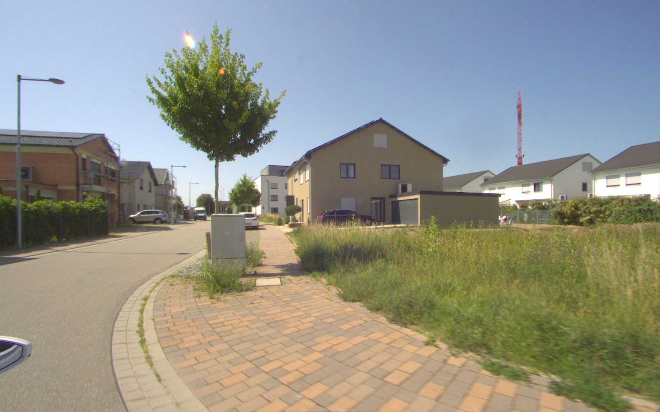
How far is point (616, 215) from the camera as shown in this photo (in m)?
25.9

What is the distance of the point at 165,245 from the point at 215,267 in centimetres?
996

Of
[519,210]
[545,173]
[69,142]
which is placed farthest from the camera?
[545,173]

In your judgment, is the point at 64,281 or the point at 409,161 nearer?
the point at 64,281

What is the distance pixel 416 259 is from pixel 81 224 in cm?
1828

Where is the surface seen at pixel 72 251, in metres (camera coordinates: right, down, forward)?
(-9.47, 1.40, 12.40)

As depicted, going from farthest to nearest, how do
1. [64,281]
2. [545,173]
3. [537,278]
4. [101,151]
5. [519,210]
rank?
[545,173], [519,210], [101,151], [64,281], [537,278]

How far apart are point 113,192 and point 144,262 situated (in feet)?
76.5

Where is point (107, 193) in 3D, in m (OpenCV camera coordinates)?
(-18.20, -1.49, 27.55)

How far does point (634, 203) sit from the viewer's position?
25.5 meters

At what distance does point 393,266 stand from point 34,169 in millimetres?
27695

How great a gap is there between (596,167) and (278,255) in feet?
184

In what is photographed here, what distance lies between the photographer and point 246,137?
910cm

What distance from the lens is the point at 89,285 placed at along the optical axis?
697cm

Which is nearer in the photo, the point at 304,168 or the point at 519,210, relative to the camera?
the point at 304,168

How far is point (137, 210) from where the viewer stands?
39.7 meters

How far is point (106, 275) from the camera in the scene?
318 inches

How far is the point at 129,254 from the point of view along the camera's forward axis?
39.5 ft

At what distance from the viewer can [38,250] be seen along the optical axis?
486 inches

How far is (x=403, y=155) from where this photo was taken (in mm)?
31206

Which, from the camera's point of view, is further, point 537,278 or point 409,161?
point 409,161

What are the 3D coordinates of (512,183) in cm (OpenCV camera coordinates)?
(2879, -445, 5342)

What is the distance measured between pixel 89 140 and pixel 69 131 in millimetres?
3975
